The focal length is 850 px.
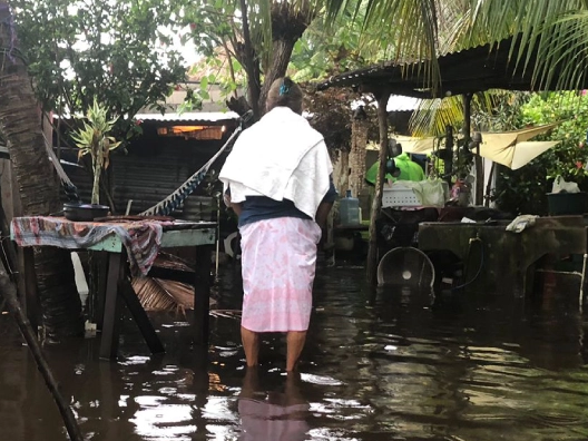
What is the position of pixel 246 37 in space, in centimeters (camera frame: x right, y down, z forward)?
(-41, -155, 737)

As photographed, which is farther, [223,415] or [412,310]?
[412,310]

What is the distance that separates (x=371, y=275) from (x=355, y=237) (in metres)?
4.44

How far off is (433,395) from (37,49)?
604cm

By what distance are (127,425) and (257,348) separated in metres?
1.53

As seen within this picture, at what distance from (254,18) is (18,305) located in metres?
5.44

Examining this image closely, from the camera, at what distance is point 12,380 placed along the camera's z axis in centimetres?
490

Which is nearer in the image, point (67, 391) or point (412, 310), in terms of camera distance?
point (67, 391)

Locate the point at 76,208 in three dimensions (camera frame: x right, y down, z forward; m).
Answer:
(-1.39, -0.08, 5.35)

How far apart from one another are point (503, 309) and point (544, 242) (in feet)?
4.05

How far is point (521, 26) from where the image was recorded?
670cm

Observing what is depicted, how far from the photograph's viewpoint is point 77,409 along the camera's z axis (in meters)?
4.23

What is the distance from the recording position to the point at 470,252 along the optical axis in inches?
394

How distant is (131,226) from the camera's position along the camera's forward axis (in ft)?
16.5

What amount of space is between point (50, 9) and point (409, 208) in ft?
16.1

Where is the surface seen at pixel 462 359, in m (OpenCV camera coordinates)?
(1.15, 0.95, 5.90)

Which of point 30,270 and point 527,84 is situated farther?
point 527,84

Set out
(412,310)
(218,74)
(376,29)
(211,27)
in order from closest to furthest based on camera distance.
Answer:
(376,29) < (412,310) < (211,27) < (218,74)

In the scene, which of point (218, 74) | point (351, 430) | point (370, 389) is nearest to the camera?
point (351, 430)

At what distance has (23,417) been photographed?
13.4 feet

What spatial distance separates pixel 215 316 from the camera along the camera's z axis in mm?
7658

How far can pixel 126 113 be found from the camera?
31.9 ft

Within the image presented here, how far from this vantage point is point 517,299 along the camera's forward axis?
953 centimetres
